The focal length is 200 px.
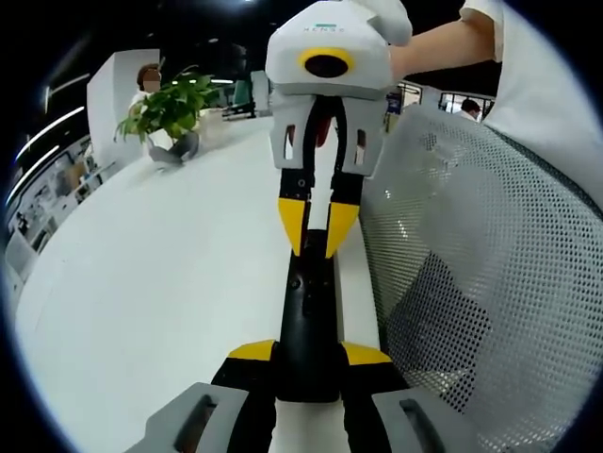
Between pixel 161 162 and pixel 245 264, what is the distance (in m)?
0.481

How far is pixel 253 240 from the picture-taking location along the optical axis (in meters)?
0.211

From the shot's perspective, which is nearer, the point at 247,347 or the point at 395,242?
the point at 247,347

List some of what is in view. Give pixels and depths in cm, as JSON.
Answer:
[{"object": "white table", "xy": [160, 283], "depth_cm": 16.1}]

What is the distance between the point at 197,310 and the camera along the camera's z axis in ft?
0.470

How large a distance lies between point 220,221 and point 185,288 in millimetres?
107

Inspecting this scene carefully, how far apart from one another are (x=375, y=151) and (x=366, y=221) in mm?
116

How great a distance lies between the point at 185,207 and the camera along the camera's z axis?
27.2 centimetres

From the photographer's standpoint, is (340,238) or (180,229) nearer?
(340,238)

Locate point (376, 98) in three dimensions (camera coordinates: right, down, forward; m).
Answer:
(0.045, -0.103, 0.108)

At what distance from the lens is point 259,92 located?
5017 mm

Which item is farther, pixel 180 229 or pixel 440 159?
pixel 180 229

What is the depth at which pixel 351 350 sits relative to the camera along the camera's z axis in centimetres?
9.2

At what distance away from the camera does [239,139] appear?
645 mm

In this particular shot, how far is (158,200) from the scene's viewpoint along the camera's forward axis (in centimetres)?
29.9

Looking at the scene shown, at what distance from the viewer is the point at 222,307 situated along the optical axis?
14.8 cm

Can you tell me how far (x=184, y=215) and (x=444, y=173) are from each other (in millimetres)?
334

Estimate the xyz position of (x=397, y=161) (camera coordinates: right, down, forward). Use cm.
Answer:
(10.3, -10.0, 21.2)
